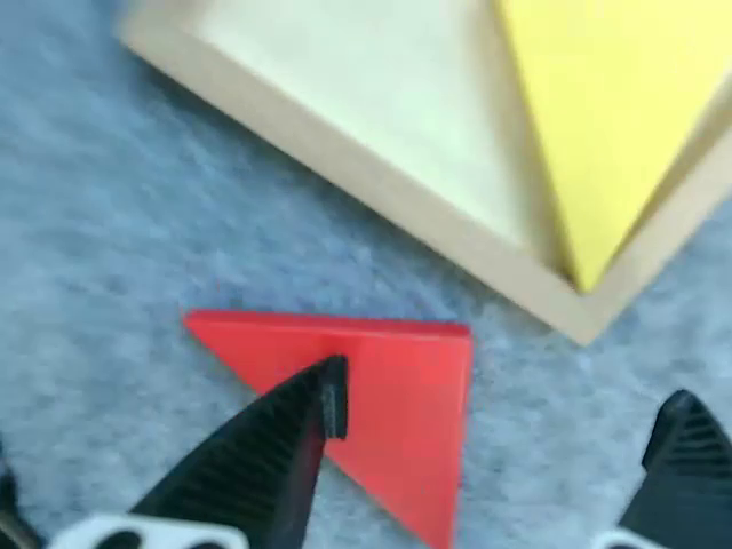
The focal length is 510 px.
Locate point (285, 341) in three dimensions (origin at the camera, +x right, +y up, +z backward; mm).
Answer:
(-22, -16, -122)

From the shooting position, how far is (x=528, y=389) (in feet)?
0.431

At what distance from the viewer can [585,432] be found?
5.29 inches

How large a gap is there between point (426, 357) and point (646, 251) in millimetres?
53

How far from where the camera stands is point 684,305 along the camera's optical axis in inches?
4.85

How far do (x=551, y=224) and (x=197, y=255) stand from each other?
0.084 m

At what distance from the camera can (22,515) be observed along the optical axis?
0.491 feet

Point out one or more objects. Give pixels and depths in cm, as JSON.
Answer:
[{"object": "red triangle", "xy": [395, 395], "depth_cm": 12.4}, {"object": "tray", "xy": [343, 160], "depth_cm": 11.0}]

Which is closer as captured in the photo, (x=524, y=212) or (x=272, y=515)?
(x=272, y=515)

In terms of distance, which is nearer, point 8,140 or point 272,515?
point 272,515

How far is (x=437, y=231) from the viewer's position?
4.43 inches

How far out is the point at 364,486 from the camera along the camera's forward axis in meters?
0.133

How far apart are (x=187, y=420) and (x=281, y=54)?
0.313ft

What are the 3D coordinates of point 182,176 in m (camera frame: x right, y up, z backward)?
(-0.045, 0.023, -0.120)

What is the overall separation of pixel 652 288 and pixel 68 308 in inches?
5.63

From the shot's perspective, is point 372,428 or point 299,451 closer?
point 299,451

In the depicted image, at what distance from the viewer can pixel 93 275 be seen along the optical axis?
127 mm

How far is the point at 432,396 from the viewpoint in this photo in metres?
0.123
